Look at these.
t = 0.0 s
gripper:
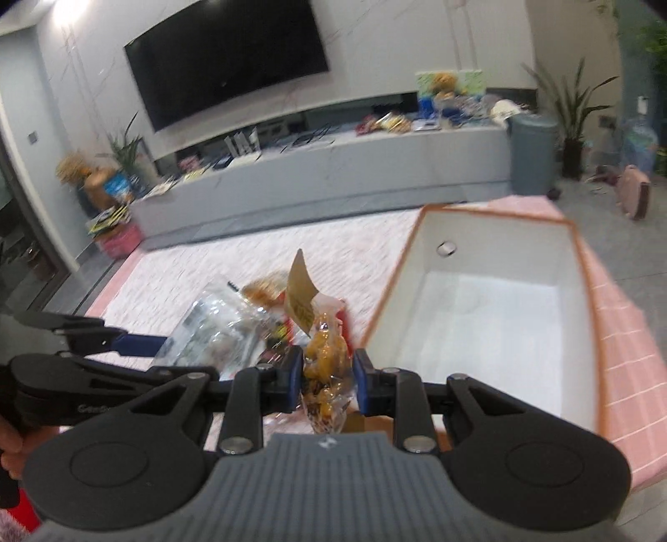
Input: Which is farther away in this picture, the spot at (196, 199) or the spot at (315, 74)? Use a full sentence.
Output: Of the spot at (196, 199) and the spot at (315, 74), the one farther from the camera is the spot at (196, 199).
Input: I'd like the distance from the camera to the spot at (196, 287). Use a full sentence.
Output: From where the picture was taken, the spot at (196, 287) is about 23 in away.
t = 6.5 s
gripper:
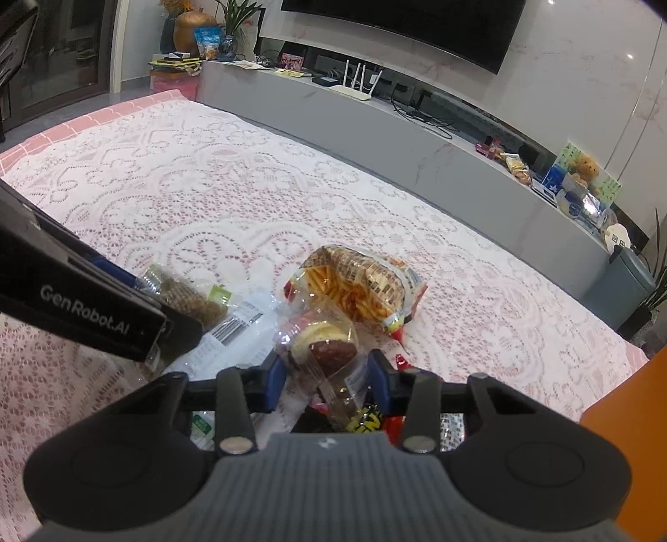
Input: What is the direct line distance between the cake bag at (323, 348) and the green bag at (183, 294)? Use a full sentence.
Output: The real-world distance between the cake bag at (323, 348) and the green bag at (183, 294) is approximately 3 in.
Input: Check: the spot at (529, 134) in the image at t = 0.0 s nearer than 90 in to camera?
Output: yes
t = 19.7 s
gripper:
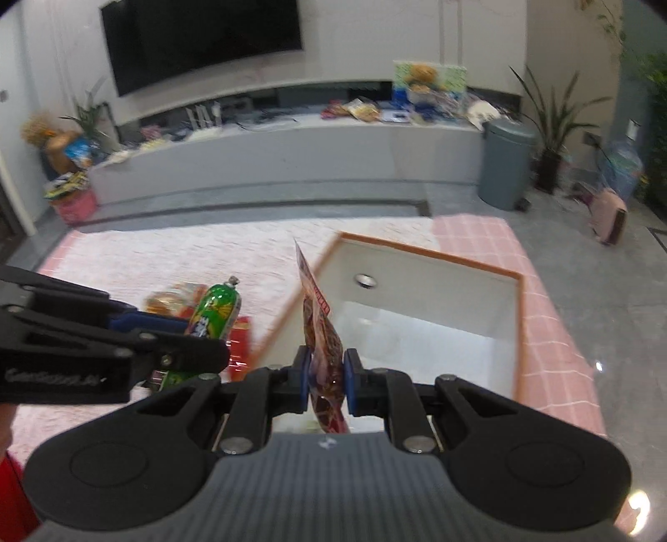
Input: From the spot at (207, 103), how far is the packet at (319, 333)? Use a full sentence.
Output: The distance from the spot at (207, 103) to the packet at (319, 333) is 72 in.
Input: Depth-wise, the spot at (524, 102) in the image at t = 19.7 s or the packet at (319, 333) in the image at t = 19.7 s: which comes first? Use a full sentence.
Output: Of the spot at (524, 102) in the image at t = 19.7 s and the packet at (319, 333) in the image at t = 19.7 s, the one in front from the camera's view is the packet at (319, 333) in the image at t = 19.7 s.
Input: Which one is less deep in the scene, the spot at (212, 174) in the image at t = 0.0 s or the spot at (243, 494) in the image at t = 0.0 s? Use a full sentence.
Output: Weighing the spot at (212, 174) in the image at t = 0.0 s against the spot at (243, 494) in the image at t = 0.0 s for camera distance, the nearer is the spot at (243, 494) in the image at t = 0.0 s.
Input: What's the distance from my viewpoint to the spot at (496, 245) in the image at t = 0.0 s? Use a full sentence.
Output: From the lens, the spot at (496, 245) in the image at t = 0.0 s is about 15 in away.
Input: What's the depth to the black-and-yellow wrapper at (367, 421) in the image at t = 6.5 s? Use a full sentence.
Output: The depth at the black-and-yellow wrapper at (367, 421) in the image at t = 6.5 s is 5 in.
